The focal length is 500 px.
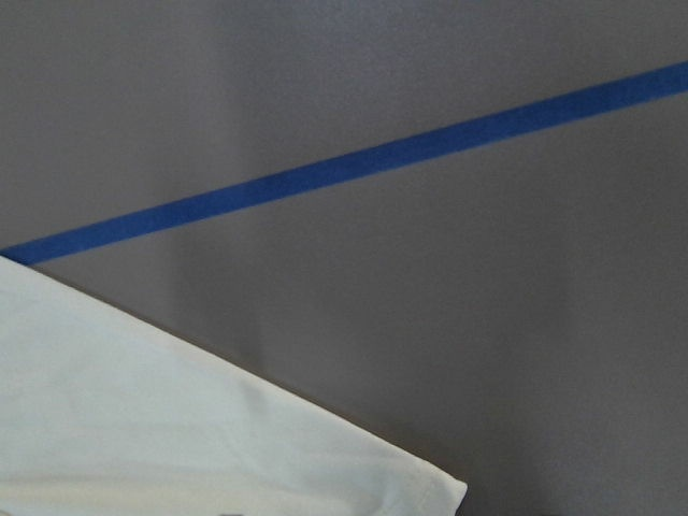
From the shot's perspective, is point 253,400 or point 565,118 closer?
point 565,118

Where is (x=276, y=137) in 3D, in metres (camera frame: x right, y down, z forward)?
(-0.027, -0.047, 0.196)

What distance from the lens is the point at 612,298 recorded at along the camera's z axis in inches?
7.15

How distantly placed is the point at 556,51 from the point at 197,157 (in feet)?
0.465

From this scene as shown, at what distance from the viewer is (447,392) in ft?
0.634

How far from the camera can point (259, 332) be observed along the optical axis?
20.3cm

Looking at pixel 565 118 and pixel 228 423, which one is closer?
pixel 565 118

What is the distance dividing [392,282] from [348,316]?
0.022 metres

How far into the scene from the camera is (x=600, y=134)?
178 mm

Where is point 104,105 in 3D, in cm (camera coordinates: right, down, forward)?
(-10.0, -6.2, 20.6)

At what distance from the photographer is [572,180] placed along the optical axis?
0.181 m

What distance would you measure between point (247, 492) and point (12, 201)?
160 millimetres

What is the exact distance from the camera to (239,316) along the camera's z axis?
0.203m

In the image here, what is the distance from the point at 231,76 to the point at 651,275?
17.5cm

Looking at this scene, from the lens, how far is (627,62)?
175 millimetres

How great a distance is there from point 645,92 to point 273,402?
18.0 centimetres

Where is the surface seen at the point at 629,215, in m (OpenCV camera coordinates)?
(0.102, -0.015, 0.179)

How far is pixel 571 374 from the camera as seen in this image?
186 millimetres

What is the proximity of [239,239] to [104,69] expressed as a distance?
0.090 metres

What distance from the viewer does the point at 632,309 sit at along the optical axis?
181 millimetres
